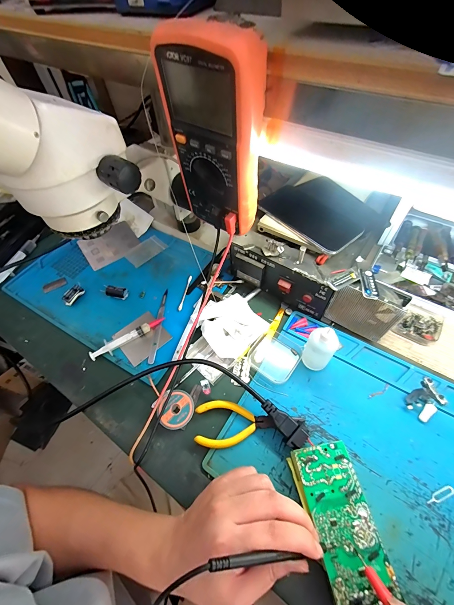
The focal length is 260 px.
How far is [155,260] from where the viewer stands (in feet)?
1.592

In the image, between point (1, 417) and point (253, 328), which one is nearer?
point (253, 328)

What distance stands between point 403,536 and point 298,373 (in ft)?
0.599

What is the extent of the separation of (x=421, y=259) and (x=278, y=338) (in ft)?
0.902

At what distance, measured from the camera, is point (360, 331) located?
374 millimetres

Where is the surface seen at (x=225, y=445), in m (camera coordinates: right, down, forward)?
(-0.002, 0.168, 0.309)

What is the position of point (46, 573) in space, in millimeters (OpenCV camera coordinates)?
(-182, 274, 268)

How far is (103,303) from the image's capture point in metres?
0.440

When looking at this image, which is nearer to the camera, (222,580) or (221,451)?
(222,580)

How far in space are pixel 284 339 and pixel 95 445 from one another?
978 millimetres

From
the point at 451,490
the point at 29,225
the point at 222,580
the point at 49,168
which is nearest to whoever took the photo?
the point at 222,580

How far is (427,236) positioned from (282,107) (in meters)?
0.381

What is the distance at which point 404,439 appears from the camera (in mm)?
308

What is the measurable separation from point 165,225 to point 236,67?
0.375 metres

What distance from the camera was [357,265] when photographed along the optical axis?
346 mm

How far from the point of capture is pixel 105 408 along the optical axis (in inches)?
13.60

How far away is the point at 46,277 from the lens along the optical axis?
0.477 meters

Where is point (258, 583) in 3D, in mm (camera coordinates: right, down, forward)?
(25, 228, 214)

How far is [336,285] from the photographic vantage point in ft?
1.067

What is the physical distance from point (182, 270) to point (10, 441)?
1.101 meters

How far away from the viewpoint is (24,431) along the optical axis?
3.418 feet

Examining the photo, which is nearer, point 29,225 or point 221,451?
point 221,451

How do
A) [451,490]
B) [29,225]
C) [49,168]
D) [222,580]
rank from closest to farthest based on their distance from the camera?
[222,580]
[49,168]
[451,490]
[29,225]
